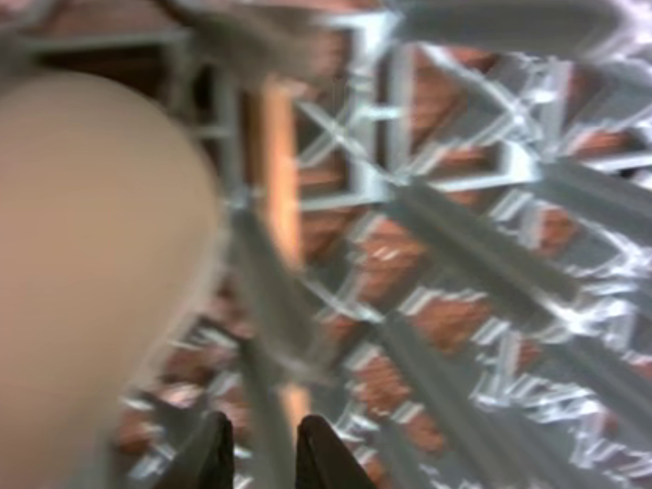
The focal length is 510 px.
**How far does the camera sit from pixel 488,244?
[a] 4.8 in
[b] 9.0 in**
[a]

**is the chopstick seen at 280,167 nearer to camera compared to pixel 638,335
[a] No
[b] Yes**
[b]

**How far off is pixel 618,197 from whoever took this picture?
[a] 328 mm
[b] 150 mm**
[b]

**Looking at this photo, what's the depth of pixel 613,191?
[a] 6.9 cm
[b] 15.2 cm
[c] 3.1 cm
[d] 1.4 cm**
[b]

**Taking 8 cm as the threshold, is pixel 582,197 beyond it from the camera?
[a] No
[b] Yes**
[b]

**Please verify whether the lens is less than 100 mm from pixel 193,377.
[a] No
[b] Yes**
[a]

